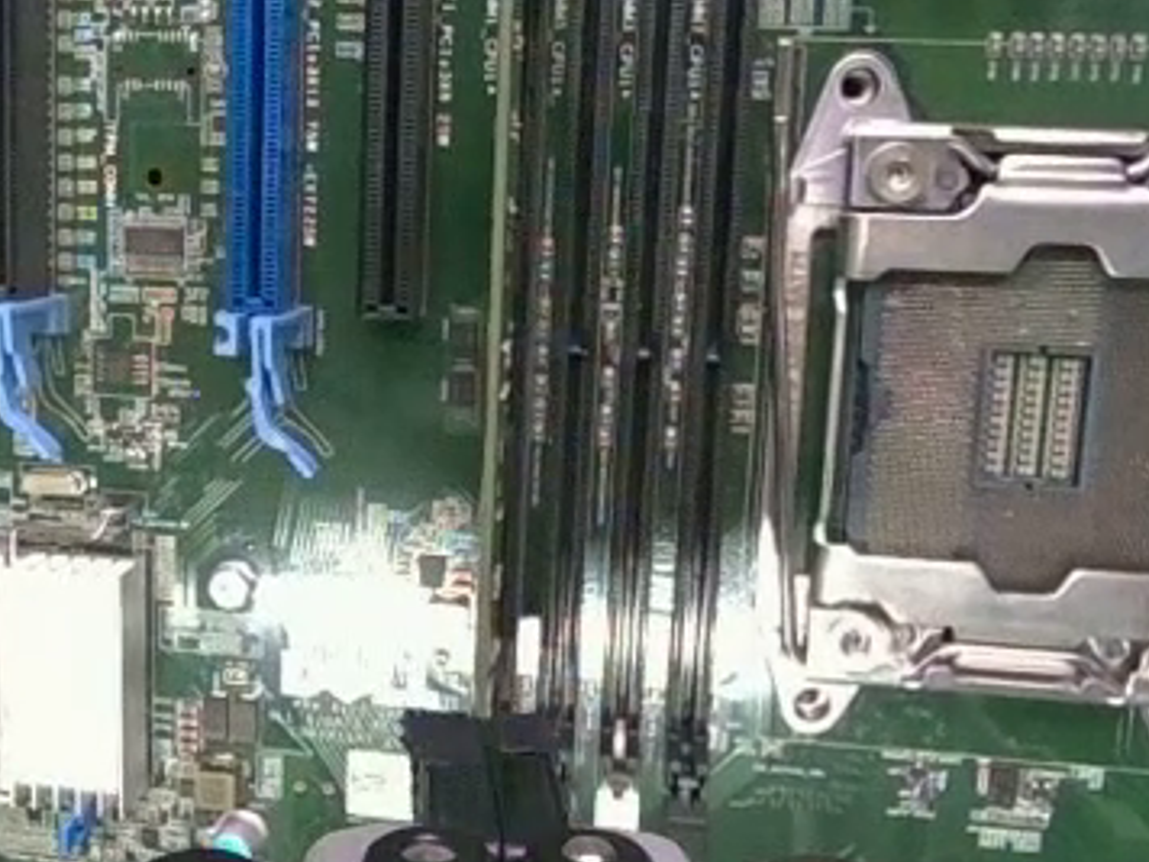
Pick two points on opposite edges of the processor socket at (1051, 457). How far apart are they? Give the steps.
Physical size: about 8.3 cm
Opposite edges: (1044, 691), (1062, 129)
Size in pixels = sqrt((1062 - 1044)^2 + (691 - 129)^2) = 562 px
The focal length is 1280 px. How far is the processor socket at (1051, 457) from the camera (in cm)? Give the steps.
Depth = focal length * physical size / size in pixels = 1280 * 8.3 / 562 = 18.9 cm
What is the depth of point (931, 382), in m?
0.188
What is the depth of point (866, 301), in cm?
18.8
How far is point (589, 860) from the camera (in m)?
0.107
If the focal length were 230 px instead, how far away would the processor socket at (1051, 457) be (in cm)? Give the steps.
Depth = focal length * physical size / size in pixels = 230 * 8.3 / 562 = 3.4 cm
